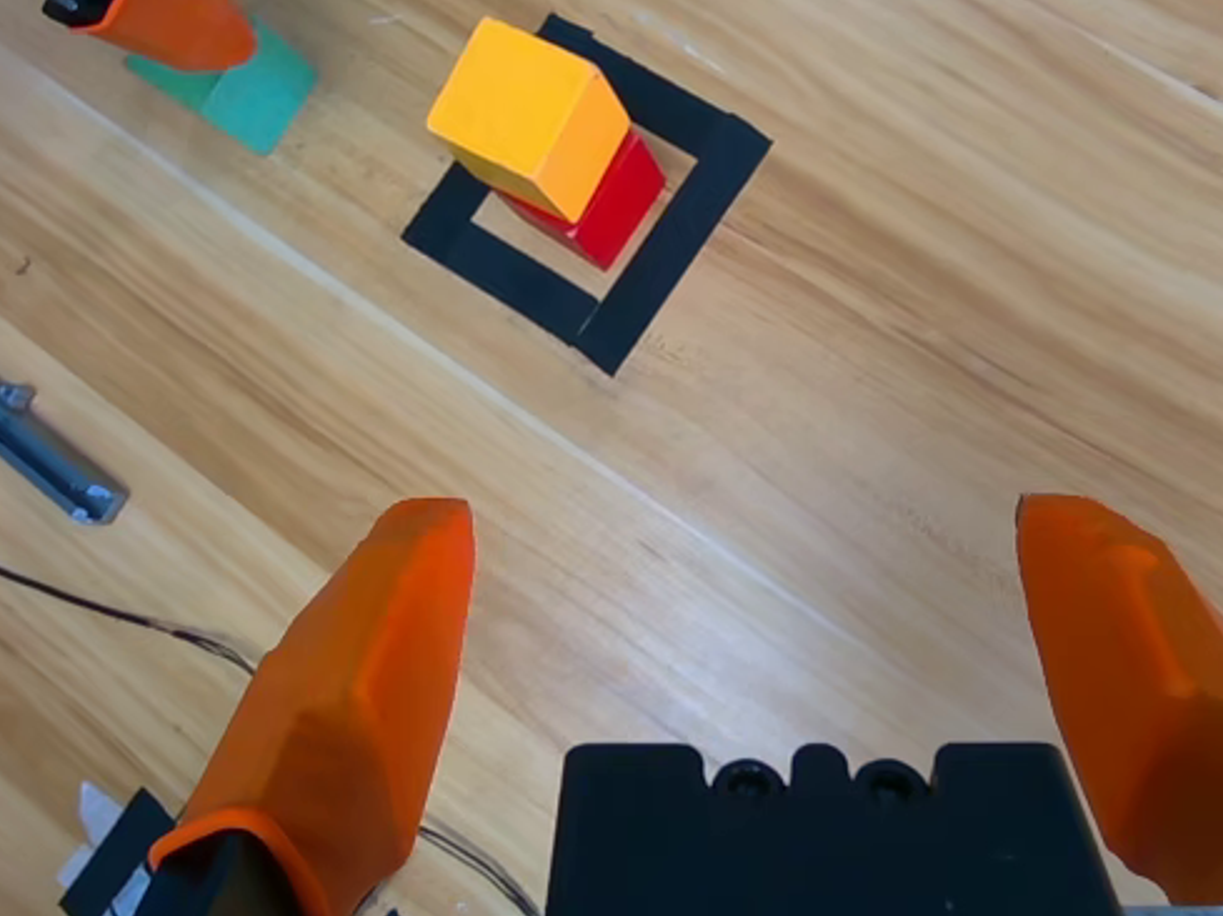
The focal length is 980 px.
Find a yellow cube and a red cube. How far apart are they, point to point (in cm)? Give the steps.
Yellow cube: pixel (526, 111), depth ≈ 28.1 cm
Red cube: pixel (634, 181), depth ≈ 33.2 cm
Gap in the image plane ≈ 2.8 cm
Depth gap = 33.2 − 28.1 = 5.1 cm
Straight-line distance = √(gap in the image plane² + depth gap²) = √(2.8² + 5.1²) = 5.8 cm
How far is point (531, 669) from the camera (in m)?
0.348
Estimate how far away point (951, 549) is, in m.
0.327
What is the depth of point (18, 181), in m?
0.406
